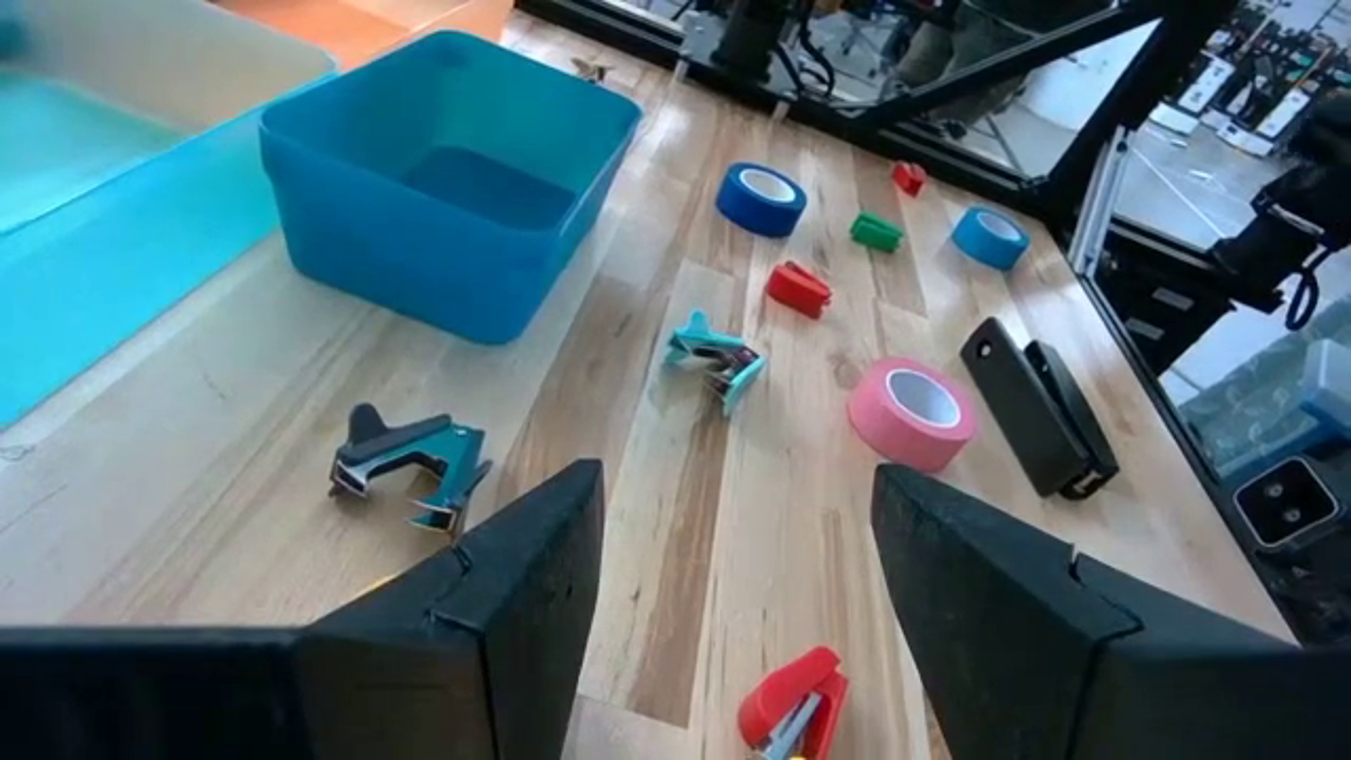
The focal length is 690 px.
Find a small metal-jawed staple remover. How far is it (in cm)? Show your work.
Pixel: (433, 444)
Opposite edges: (347, 440), (474, 486)
Apparent size = √((474 - 347)² + (486 - 440)²) = 135 px
True size ≈ 4.4 cm
Depth = focal length × true size / apparent size = 690 × 4.4 / 135 = 22.5 cm
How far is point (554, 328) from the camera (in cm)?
33.8
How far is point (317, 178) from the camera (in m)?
0.264
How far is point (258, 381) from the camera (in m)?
0.259
